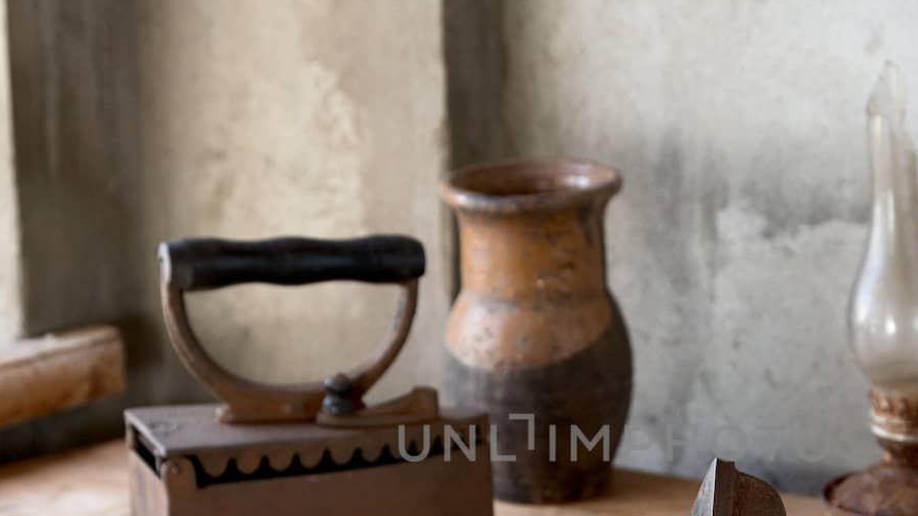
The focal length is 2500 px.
If I'm looking through this camera, how far away is the glass lamp chimney?
Answer: 1.38 m
Judging from the image, how far is the ceramic jug at [540, 324] from the glass lamp chimney at [899, 275]?
Answer: 0.25 m
What distance separates the point at [641, 66] from the camera?
Answer: 1.65 m
I'm checking: the ceramic jug further than 0.87 m from the camera?
Answer: yes
How far does the point at [403, 50] lie from the point of view of this shot?
Answer: 1.65 m
How far away does the point at [331, 156] sit from the point where this was shot?
Answer: 1.69 m
